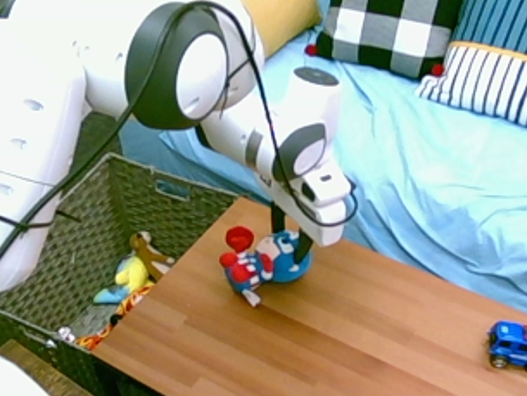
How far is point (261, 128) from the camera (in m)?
0.921
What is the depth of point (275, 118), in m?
0.925
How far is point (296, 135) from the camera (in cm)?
91.3
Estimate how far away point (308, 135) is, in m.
0.924
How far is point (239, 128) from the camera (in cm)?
93.2
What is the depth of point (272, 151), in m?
0.915
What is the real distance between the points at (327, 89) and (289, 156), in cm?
11.4
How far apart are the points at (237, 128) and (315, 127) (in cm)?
10.7
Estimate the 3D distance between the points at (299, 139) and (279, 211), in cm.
27.5
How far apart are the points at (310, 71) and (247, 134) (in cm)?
12.9
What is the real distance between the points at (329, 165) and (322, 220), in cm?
8.6
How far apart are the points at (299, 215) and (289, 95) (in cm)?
22.6
